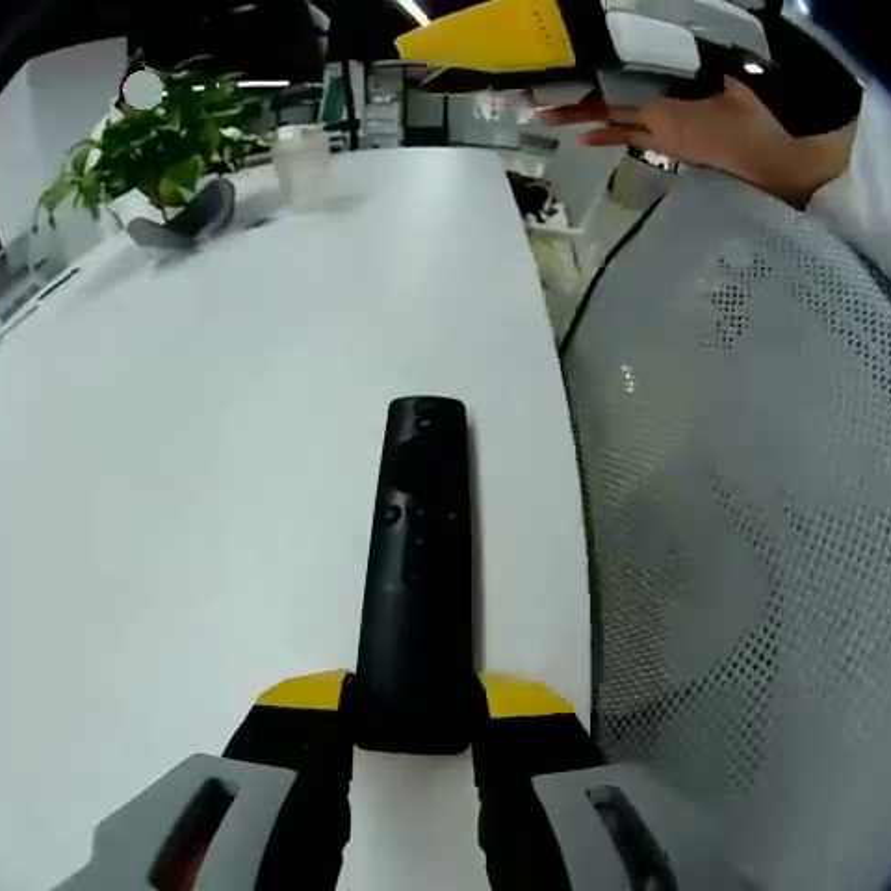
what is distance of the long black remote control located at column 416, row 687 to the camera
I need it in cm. about 10.2 cm
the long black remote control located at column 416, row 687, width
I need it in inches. about 1.4 in
